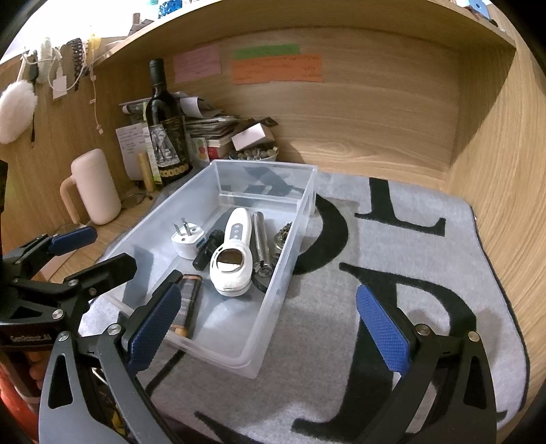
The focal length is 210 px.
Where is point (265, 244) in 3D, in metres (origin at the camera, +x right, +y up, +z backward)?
(-0.003, -0.019, -0.245)

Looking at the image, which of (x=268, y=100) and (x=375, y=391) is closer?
(x=375, y=391)

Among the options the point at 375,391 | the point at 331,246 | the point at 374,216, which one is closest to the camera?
the point at 375,391

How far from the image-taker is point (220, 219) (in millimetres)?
316

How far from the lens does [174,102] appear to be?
322 millimetres

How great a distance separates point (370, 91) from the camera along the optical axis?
12.99 inches

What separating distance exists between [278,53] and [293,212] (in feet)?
1.154

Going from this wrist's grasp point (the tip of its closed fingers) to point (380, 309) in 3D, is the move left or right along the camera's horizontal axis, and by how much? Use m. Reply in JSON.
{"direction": "right", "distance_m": 0.050}

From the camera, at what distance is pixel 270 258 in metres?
0.233

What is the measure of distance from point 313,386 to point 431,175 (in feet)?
1.606

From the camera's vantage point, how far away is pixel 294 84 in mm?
377

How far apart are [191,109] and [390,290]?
452 millimetres

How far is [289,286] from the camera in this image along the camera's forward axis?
0.214m

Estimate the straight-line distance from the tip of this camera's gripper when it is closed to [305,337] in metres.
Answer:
0.078

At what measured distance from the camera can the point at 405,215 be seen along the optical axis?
0.969 feet

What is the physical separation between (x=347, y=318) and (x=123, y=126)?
598 millimetres

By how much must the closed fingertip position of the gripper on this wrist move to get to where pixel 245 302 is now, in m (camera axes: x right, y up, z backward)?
(-0.023, -0.038, -0.071)

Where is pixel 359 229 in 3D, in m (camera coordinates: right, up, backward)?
(0.131, -0.002, -0.281)

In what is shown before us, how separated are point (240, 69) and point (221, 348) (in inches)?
20.50

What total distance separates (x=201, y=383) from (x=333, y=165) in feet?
1.542

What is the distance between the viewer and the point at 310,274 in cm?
22.5

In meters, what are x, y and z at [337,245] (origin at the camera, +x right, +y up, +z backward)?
(0.088, -0.022, -0.258)

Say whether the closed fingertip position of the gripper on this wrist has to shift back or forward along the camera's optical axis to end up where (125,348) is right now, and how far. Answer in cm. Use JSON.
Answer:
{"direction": "back", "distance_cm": 7.4}

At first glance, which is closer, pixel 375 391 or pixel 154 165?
pixel 375 391

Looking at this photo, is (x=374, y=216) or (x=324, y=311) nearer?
(x=324, y=311)

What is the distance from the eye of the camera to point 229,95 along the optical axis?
1.416 ft

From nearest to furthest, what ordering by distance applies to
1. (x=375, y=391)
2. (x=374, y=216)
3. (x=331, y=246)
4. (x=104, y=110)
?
(x=375, y=391) < (x=331, y=246) < (x=374, y=216) < (x=104, y=110)
